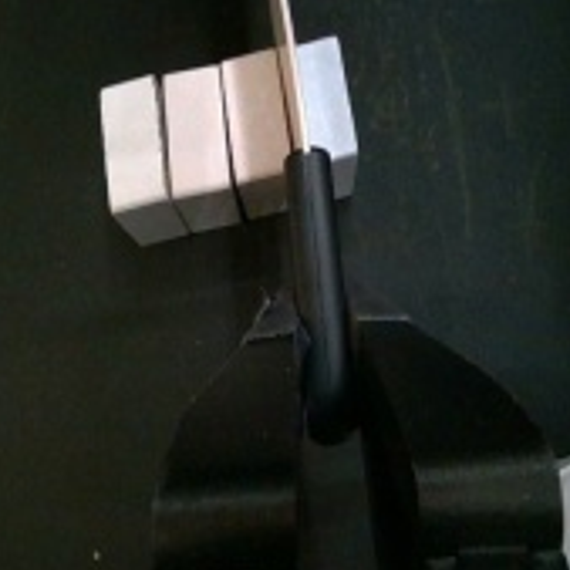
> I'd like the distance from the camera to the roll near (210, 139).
165 mm
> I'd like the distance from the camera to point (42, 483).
186 mm
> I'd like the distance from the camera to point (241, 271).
196 mm
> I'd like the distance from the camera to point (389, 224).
198 mm
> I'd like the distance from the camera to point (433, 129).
204 mm
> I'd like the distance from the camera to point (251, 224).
199 mm
